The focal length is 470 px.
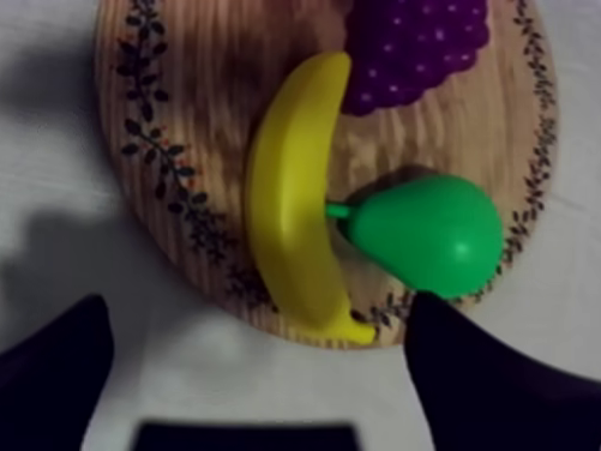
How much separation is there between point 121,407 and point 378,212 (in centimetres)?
16.0

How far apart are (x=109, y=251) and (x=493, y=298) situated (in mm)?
243

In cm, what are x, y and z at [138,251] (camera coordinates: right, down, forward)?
(-7.5, 1.2, 20.7)

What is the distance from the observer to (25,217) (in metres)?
0.184

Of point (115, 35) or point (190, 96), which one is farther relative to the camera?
point (190, 96)

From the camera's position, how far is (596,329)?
0.370m

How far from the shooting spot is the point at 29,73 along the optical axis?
17.6cm

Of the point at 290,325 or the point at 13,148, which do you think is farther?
the point at 290,325

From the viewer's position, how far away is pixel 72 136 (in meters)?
0.188

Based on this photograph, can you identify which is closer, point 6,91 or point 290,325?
point 6,91

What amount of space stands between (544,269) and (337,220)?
189mm

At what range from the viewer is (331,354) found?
0.252 metres

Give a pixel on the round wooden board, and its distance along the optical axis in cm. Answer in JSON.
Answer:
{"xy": [186, 109], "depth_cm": 19.9}

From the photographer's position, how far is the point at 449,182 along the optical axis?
0.714 ft

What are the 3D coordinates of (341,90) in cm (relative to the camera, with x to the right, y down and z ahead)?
(1.9, -6.1, 20.5)

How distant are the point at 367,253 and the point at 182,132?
10.4cm

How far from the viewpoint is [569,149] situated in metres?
0.319

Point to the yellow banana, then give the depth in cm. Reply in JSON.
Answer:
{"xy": [293, 204], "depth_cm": 18.9}

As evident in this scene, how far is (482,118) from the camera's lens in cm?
27.6
